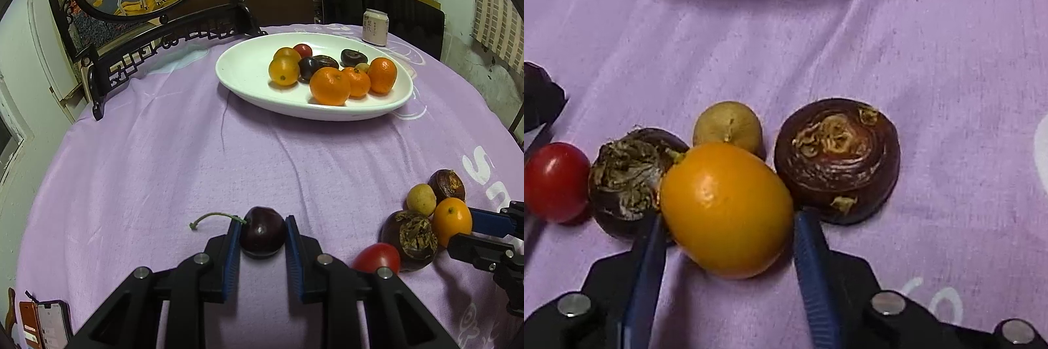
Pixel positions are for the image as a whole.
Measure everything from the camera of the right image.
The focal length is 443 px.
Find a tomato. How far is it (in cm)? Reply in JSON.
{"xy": [557, 180], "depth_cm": 14.7}
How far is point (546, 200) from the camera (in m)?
0.147
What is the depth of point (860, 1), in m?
0.185
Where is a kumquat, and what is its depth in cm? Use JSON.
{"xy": [729, 209], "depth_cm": 11.1}
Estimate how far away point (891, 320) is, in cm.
7.2
